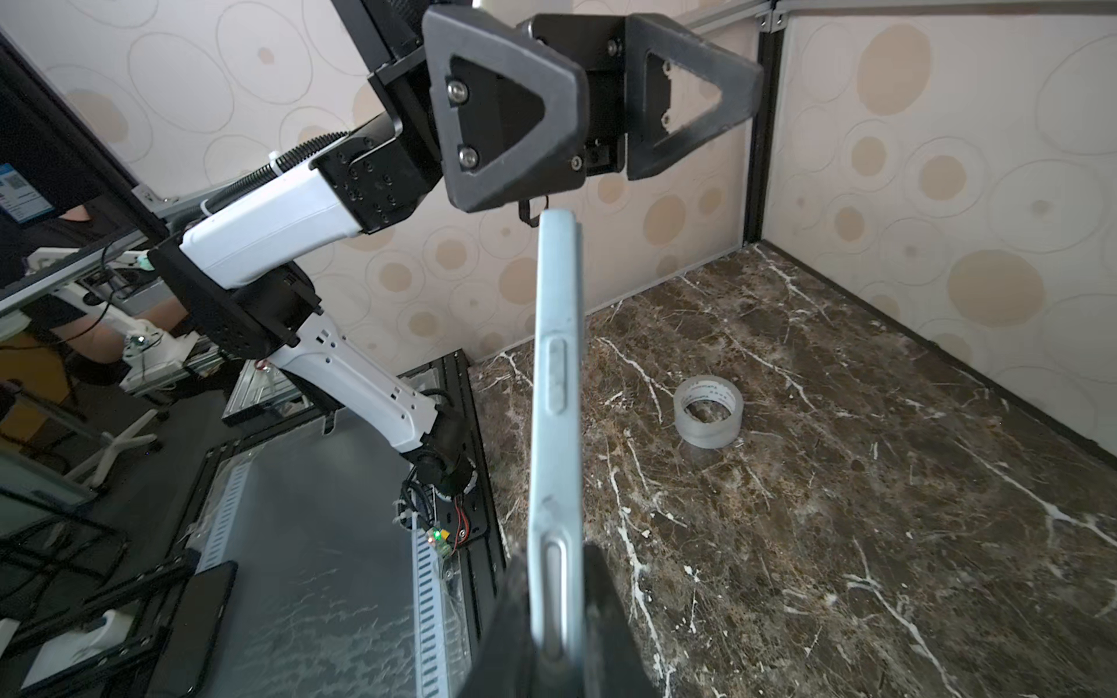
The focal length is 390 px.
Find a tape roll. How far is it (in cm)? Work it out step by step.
Location: (711, 434)
Edges: (708, 375), (708, 448)
Size in the image = 448 − 375 = 73 px
Physical size ≈ 10.5 cm
Distance = focal length × physical size ÷ size in the image = 390 × 10.5 ÷ 73 = 56.1 cm
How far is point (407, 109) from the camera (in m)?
0.255
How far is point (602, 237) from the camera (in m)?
0.829
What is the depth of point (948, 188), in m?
0.542
